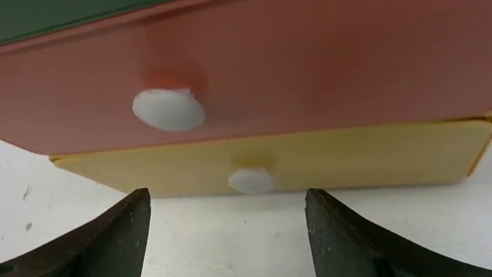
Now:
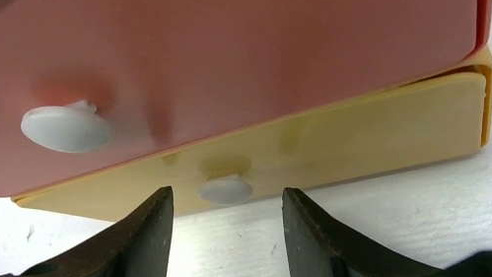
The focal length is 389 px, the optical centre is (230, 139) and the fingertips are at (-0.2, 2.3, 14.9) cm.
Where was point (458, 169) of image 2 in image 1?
[441, 192]
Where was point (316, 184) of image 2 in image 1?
[324, 187]
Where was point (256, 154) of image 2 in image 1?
[284, 155]
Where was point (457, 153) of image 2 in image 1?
[444, 180]
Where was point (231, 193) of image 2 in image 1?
[256, 183]
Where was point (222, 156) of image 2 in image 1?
[256, 151]
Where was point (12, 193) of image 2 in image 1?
[54, 153]
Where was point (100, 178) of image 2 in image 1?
[143, 153]
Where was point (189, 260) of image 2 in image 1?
[192, 238]
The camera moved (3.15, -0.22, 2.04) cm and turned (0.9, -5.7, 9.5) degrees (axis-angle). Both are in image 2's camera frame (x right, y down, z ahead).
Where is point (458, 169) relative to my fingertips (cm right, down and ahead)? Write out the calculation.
Same point in image 1: (441, 192)
Lens distortion: small
Corrected for the turn = (441, 192) rotated by (-0.9, 5.7, -9.5) degrees = (501, 161)
Parallax in x = 501 - 458 = 43 px
Pixels from centre = 501 - 230 = 271 px
Depth = (focal length * move right - pixels from centre * move ahead) / parallax = (389 * 3.15 - 271 * 2.04) / 43 = (1225.35 - 552.84) / 43 = 672.51 / 43 = 15.6 cm
Right of the camera = (x - centre x) * depth / focal length = (458 - 230) * 15.6 / 389 = 9.1 cm
Down from the camera = (y - centre y) * depth / focal length = (169 - 139) * 15.6 / 389 = 1.2 cm
Offset = (right, down, depth) - fingertips = (9.1, 1.2, 15.6) - (-0.2, 2.3, 14.9) = (9.3, -1.1, 0.7) cm
Between the fingers? no
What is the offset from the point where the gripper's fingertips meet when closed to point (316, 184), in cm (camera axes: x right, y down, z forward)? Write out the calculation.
Same point in image 1: (324, 187)
Lens distortion: small
Corrected for the turn = (324, 187) rotated by (-0.9, 5.7, -9.5) degrees = (374, 175)
Parallax in x = 374 - 316 = 58 px
Pixels from centre = 374 - 230 = 144 px
Depth = (focal length * move right - pixels from centre * move ahead) / parallax = (389 * 3.15 - 144 * 2.04) / 58 = (1225.35 - 293.76) / 58 = 931.59 / 58 = 16.1 cm
Right of the camera = (x - centre x) * depth / focal length = (316 - 230) * 16.1 / 389 = 3.6 cm
Down from the camera = (y - centre y) * depth / focal length = (184 - 139) * 16.1 / 389 = 1.9 cm
Offset = (right, down, depth) - fingertips = (3.6, 1.9, 16.1) - (-0.2, 2.3, 14.9) = (3.8, -0.4, 1.2) cm
Between the fingers? maybe
